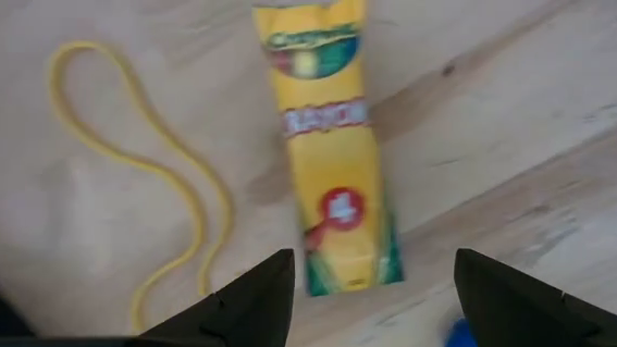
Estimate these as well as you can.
Point to the yellow crayon box.
=> x=326, y=141
